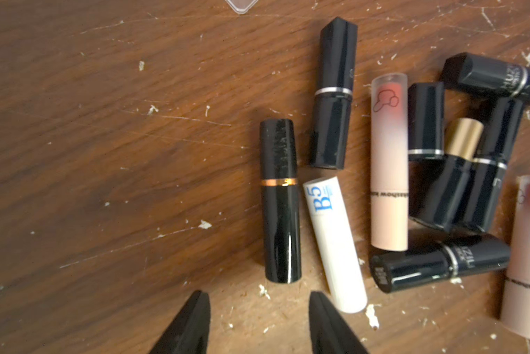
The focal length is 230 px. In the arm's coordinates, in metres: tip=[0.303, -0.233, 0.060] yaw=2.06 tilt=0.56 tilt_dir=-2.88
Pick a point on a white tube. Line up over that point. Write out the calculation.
White tube: at (336, 246)
Spot straight below the gripper: (246, 262)
Offset right in the picture: about 0.046 m
Offset up in the picture: about 0.010 m
Picture right, in the arm's axes = (cos(yaw), sin(yaw)) = (cos(2.06), sin(2.06)) = (-0.470, 0.883)
Picture up, in the arm's axes = (-sin(yaw), cos(yaw)) = (-0.883, -0.470)
Move = offset right * picture right + offset up * picture up = 0.046 * (-0.470, 0.883) + 0.010 * (-0.883, -0.470) = (-0.030, 0.036) m
Target = tip + move = (0.303, -0.233) + (-0.030, 0.036) = (0.273, -0.197) m
Distance to move = sqrt((-0.030)^2 + 0.036^2) = 0.047 m
Already lined up (within 0.02 m)? 0.047 >= 0.02, so no
